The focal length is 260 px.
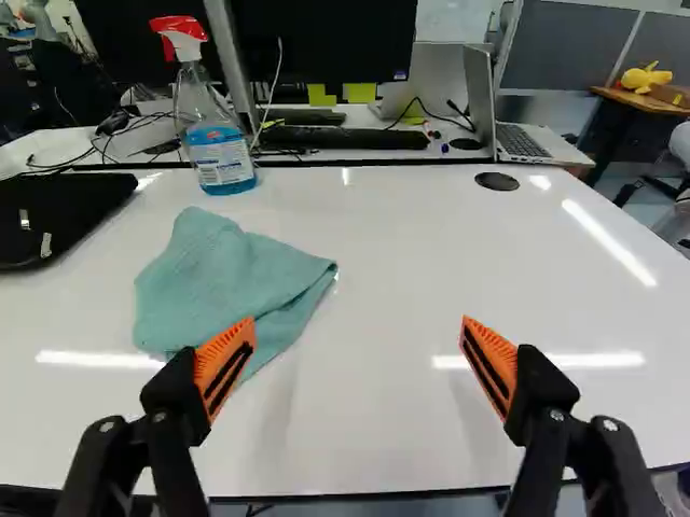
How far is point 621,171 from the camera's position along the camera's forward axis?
7.566 feet

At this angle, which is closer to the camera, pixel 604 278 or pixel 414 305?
pixel 414 305

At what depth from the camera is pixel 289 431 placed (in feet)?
0.65

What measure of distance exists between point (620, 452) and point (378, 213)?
406 millimetres

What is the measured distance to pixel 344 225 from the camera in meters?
0.43

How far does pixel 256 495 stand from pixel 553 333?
306mm

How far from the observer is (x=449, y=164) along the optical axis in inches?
25.44

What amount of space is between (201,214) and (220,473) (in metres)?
0.28

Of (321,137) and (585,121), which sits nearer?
(321,137)

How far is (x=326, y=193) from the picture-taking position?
1.682ft

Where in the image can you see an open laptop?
[508, 127]

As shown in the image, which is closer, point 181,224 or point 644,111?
point 181,224

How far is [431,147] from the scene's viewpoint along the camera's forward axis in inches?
27.51

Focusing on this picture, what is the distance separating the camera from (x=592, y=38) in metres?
1.64

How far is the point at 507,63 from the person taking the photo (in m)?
1.78

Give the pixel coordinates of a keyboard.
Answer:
[343,138]

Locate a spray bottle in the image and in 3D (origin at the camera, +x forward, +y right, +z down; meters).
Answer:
(219, 151), at (0.460, -0.242, -0.208)

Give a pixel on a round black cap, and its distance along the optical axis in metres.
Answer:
(496, 182), 0.545 metres

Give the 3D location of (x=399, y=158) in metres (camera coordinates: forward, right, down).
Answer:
(0.638, 0.110, -0.269)

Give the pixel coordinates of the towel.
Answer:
(232, 282)

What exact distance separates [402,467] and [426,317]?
14.3cm

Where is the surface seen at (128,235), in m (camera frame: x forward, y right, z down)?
(0.391, -0.347, -0.049)

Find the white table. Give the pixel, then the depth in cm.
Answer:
(398, 259), 36.0 cm
